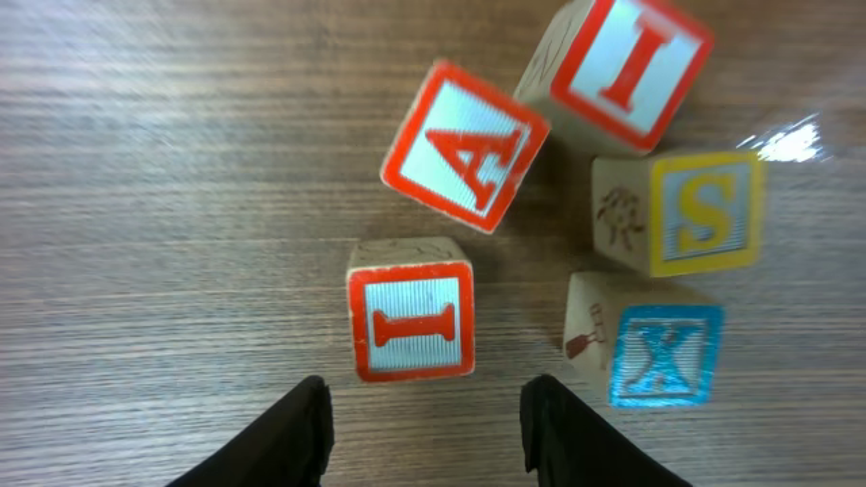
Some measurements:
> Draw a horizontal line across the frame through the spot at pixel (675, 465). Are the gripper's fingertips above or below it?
above
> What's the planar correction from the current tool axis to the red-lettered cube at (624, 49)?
right: 4.3 centimeters; up: 6.9 centimeters
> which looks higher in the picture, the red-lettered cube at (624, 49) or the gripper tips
the red-lettered cube at (624, 49)
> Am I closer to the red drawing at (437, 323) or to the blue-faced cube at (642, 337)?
the red drawing
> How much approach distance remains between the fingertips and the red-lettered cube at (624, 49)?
roughly 3.5 centimeters
